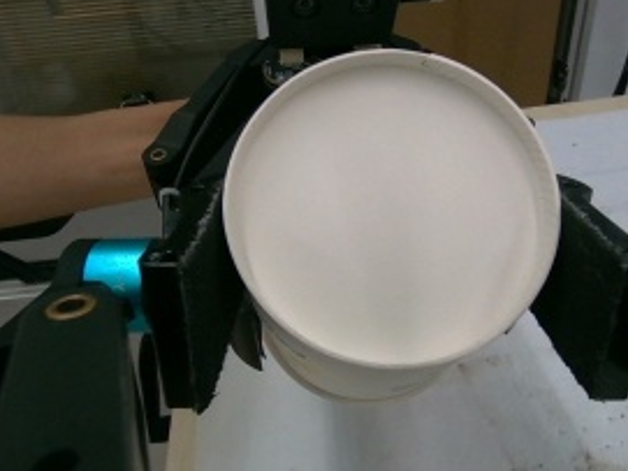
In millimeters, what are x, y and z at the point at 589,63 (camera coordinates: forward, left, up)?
(1794, -1015, 631)

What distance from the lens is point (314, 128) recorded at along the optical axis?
9.2 cm

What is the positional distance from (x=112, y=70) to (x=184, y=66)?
0.249m

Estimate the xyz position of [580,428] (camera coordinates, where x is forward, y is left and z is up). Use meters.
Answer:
(0.224, -0.123, -0.089)

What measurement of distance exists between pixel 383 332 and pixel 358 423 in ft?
0.574

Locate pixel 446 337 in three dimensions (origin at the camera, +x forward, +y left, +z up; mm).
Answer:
(85, -23, -18)

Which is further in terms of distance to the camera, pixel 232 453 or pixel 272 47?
pixel 232 453

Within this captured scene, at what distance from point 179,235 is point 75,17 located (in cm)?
194.7

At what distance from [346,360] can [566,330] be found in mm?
42

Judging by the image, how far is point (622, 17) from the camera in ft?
5.646

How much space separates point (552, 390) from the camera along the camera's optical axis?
24.4 centimetres

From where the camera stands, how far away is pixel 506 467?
0.214 m

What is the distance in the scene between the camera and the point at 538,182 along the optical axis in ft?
0.302

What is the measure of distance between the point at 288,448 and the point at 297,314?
0.174 metres

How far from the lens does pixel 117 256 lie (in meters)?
0.088

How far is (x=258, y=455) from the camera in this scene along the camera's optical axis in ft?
0.774

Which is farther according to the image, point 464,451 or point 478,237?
point 464,451

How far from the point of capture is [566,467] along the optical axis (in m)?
0.210

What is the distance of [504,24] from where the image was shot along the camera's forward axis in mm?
1691

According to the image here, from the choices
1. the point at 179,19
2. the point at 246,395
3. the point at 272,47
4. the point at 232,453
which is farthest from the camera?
the point at 179,19

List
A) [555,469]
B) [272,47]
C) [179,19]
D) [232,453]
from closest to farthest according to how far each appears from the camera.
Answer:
1. [272,47]
2. [555,469]
3. [232,453]
4. [179,19]

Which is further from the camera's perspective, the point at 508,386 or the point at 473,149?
the point at 508,386

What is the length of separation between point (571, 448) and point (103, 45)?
192.5cm
